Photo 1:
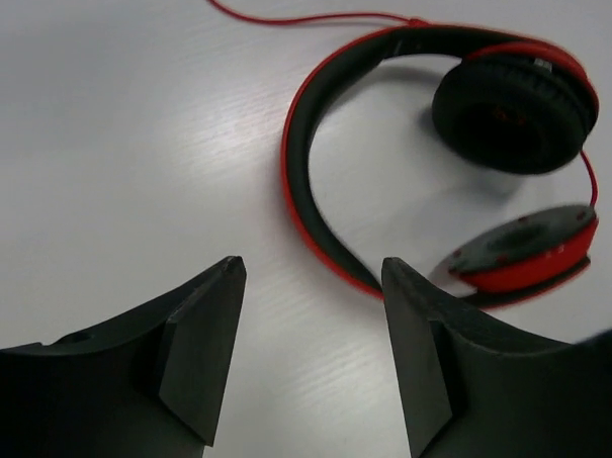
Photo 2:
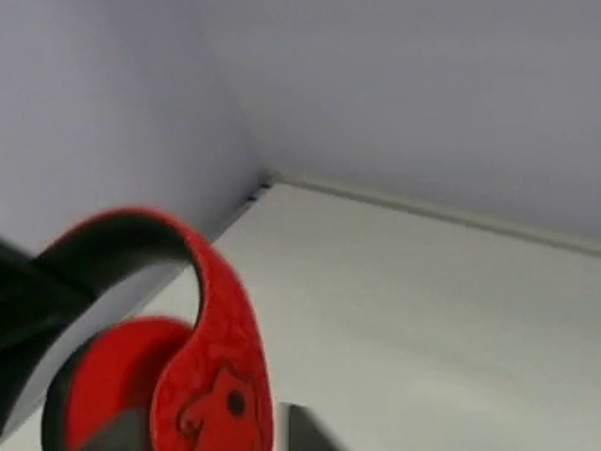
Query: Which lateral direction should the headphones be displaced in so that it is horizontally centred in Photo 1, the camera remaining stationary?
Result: Left
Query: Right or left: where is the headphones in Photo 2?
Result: Left
